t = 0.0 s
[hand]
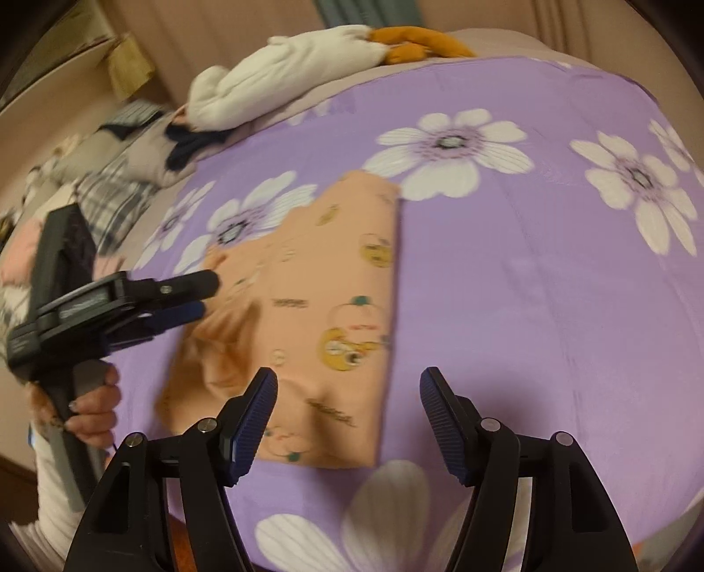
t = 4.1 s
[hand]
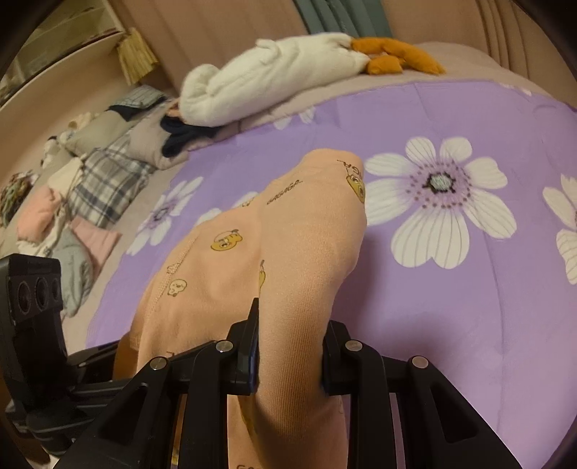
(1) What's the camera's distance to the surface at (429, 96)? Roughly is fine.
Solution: About 30 cm.
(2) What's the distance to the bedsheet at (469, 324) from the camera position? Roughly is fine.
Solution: Its depth is about 14 cm.
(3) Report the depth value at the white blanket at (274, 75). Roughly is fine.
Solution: It's 41 cm away.
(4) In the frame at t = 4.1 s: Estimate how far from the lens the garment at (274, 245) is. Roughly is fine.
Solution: Around 11 cm.
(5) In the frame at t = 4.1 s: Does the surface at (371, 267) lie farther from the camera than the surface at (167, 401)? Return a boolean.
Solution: True
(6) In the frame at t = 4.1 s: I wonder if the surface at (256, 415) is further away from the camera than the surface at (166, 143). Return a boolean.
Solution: False
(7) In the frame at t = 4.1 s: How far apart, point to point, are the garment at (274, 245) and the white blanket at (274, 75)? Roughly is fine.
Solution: 50 cm or so.
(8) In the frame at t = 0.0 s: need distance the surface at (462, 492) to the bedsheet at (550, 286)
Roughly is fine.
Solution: Around 16 cm, point to point.
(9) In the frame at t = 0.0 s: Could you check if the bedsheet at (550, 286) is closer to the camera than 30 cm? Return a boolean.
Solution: True
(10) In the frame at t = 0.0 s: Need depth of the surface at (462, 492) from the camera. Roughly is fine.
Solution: Estimated at 12 cm.
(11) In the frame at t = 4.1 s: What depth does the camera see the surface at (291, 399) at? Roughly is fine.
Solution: Approximately 7 cm.
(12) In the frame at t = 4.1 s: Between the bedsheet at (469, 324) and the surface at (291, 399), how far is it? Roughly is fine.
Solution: Close to 17 cm.
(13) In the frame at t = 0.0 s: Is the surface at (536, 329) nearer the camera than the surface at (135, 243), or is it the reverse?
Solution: Pretty sure it's the surface at (536, 329).
